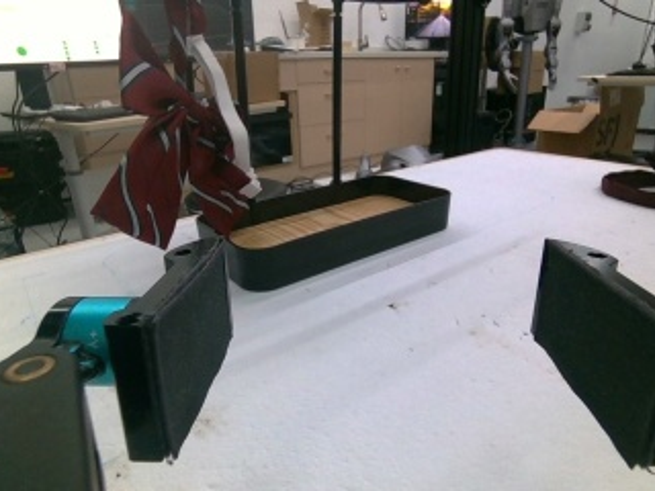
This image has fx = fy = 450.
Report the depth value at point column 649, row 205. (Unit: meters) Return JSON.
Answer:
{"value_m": 0.414}
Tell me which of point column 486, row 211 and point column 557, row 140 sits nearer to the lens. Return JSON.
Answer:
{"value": "point column 486, row 211"}
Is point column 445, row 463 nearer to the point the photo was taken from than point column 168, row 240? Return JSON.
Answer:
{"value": true}
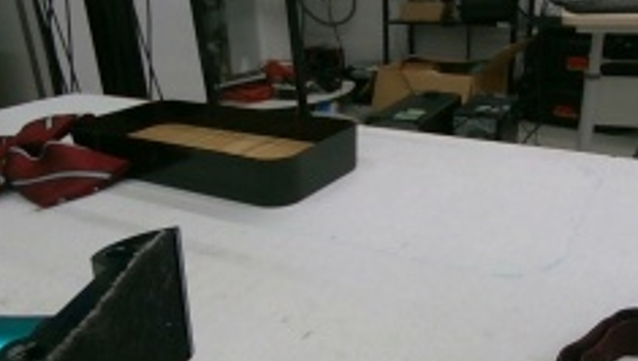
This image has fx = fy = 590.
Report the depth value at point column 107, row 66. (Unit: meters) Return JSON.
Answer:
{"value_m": 1.497}
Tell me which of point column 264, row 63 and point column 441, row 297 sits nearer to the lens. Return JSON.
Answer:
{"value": "point column 441, row 297"}
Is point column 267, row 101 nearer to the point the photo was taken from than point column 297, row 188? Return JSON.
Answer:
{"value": false}
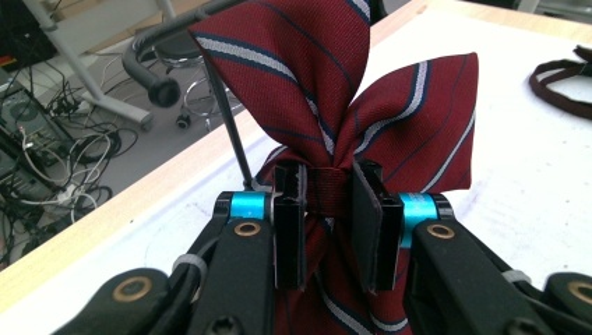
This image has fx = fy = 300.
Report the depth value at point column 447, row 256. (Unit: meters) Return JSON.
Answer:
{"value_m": 0.060}
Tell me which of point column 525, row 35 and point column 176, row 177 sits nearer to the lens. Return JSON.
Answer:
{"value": "point column 176, row 177"}
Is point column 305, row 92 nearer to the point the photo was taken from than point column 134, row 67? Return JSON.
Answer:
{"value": true}
